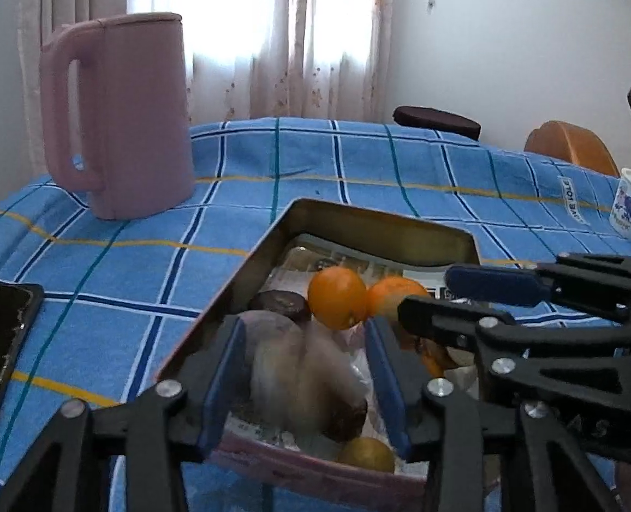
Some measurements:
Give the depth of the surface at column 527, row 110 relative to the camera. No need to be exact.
Around 193 centimetres.

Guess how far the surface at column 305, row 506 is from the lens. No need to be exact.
Its depth is about 12 centimetres.

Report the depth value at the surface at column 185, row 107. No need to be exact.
Depth: 33 centimetres.

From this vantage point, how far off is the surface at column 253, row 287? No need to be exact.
Close to 22 centimetres.

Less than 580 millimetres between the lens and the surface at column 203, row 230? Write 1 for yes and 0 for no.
1

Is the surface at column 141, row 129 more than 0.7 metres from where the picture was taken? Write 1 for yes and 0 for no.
0

